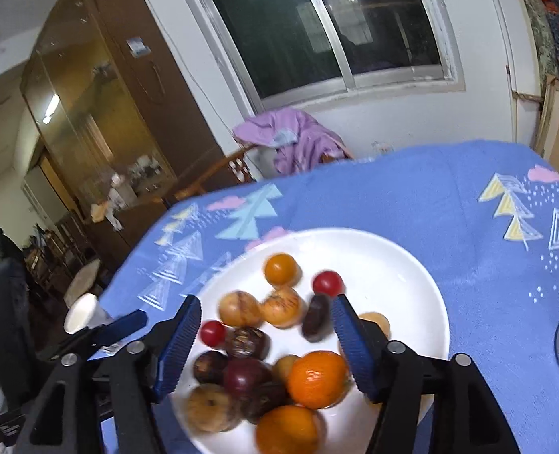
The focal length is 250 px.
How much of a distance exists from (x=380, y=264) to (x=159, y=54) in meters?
1.379

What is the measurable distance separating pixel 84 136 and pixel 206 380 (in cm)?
159.1

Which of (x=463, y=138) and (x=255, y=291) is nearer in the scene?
(x=255, y=291)

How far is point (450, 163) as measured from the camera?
0.329 metres

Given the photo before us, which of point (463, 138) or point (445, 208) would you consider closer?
point (445, 208)

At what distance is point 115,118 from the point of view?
3.155 feet

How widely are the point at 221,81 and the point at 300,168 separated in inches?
26.97

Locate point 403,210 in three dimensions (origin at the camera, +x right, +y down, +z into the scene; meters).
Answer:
(0.165, -0.022, 0.299)

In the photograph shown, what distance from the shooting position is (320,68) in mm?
1093

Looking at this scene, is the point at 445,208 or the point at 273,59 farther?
the point at 273,59

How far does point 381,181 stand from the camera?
36.1cm

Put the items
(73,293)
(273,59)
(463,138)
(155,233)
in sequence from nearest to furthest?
(155,233), (463,138), (273,59), (73,293)

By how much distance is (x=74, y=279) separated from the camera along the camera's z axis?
1.416m

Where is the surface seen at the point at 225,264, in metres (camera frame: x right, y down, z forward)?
(-0.079, 0.055, 0.353)

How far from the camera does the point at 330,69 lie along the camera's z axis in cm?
107.9

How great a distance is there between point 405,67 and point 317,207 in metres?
1.115

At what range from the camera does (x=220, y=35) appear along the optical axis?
3.382 feet

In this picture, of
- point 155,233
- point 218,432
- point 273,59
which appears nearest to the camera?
point 218,432

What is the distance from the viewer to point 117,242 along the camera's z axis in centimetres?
134.9

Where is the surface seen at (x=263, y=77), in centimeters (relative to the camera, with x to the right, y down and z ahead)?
(-8.3, -84.9, 121.5)

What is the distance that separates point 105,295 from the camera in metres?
0.407

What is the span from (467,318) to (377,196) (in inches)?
8.48

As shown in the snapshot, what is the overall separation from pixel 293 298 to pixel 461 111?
4.073 feet
